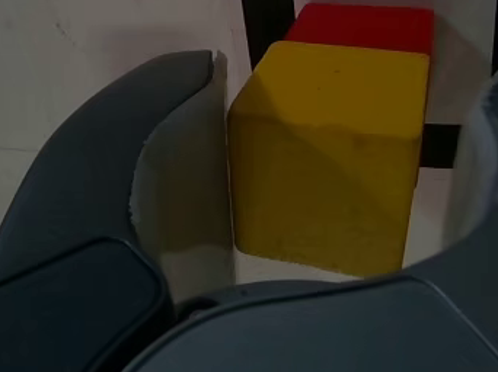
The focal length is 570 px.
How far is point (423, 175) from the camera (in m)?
0.204
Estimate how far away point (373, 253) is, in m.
0.117
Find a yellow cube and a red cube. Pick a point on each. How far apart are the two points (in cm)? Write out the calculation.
Yellow cube: at (334, 156), depth ~ 11.3 cm
Red cube: at (363, 26), depth ~ 16.4 cm
Gap across the image ~ 3.8 cm
Depth gap = 16.4 - 11.3 = 5.1 cm
Total distance = sqrt(gap across the image**2 + depth gap**2) = sqrt(3.8**2 + 5.1**2) = 6.4 cm
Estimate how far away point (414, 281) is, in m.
0.061
